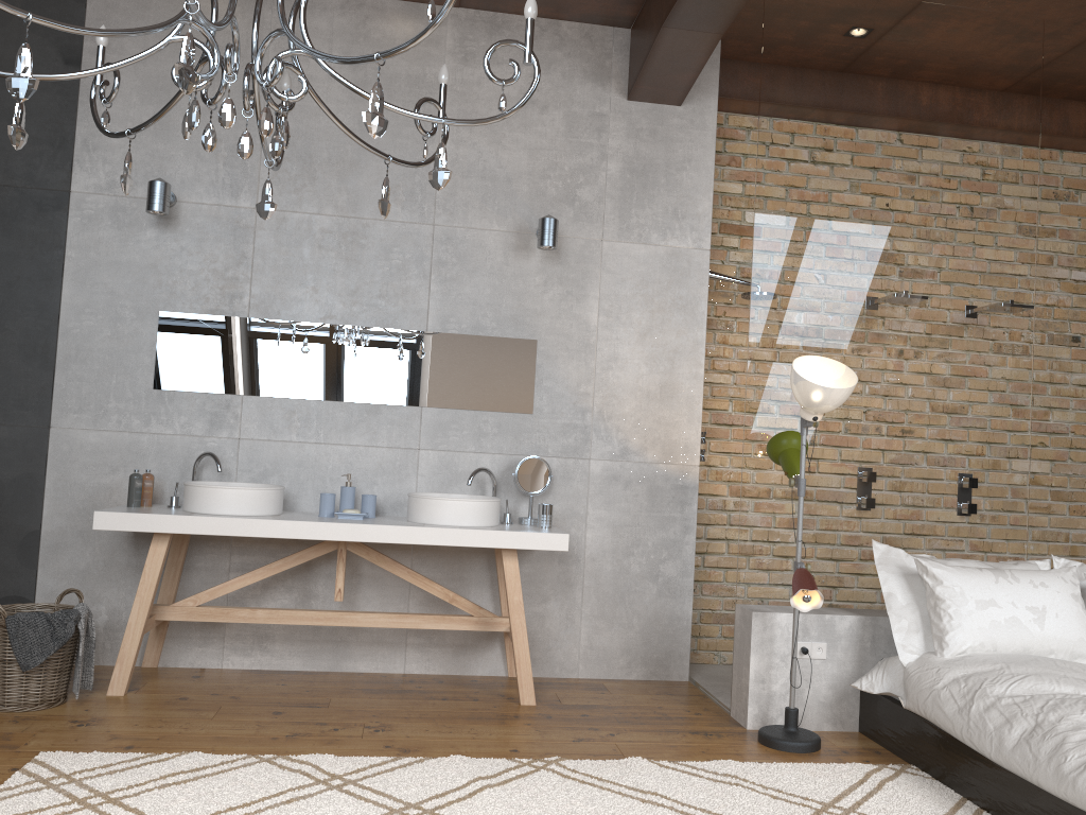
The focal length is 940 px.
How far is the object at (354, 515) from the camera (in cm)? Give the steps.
Opposite edges: (335, 515), (368, 515)
Real size ≈ 15.1 cm
Apparent size = 368 - 335 = 33 px
Depth = focal length × real size / apparent size = 940 × 15.1 / 33 = 430.1 cm
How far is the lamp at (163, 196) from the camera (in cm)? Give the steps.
Opposite edges: (161, 179), (161, 214)
Real size ≈ 16.7 cm
Apparent size = 214 - 179 = 35 px
Depth = focal length × real size / apparent size = 940 × 16.7 / 35 = 448.5 cm
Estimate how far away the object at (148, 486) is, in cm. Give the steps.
Opposite edges: (148, 469), (146, 507)
Real size ≈ 17.4 cm
Apparent size = √((148 - 146)² + (507 - 469)²) = 38 px
Depth = focal length × real size / apparent size = 940 × 17.4 / 38 = 430.4 cm
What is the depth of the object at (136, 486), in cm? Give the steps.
Opposite edges: (137, 469), (134, 507)
Real size ≈ 17.4 cm
Apparent size = √((137 - 134)² + (507 - 469)²) = 38 px
Depth = focal length × real size / apparent size = 940 × 17.4 / 38 = 430.4 cm
